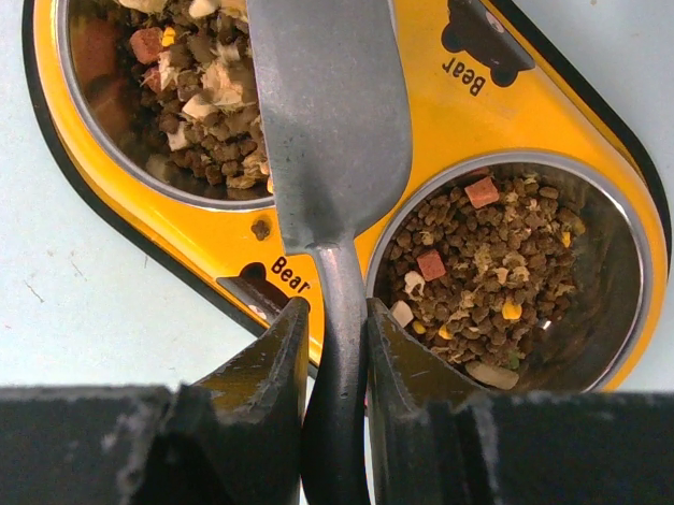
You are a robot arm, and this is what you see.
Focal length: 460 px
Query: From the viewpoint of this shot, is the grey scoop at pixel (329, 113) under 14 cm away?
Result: Yes
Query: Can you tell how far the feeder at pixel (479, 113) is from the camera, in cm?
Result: Approximately 20 cm
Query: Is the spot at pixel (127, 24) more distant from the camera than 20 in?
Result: No
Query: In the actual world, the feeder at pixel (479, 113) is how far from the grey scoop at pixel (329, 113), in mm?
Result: Approximately 110 mm
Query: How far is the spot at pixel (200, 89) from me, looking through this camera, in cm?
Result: Approximately 20 cm
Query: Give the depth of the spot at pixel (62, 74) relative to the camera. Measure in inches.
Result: Approximately 8 in
